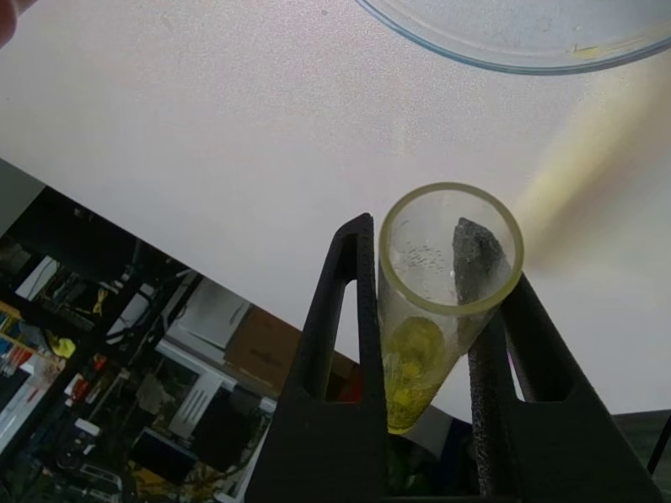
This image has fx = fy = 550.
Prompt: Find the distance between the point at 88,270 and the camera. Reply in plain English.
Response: I'd say 175 centimeters.

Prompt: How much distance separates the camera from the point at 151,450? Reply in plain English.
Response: It's 270 centimeters away.

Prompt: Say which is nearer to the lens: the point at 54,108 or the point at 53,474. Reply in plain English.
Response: The point at 54,108 sits closer.

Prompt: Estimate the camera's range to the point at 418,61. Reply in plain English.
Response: Around 17 centimeters.

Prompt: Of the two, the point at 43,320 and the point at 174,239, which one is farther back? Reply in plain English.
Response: The point at 43,320 lies farther out.

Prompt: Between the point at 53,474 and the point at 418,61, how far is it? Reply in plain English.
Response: Approximately 282 centimeters.

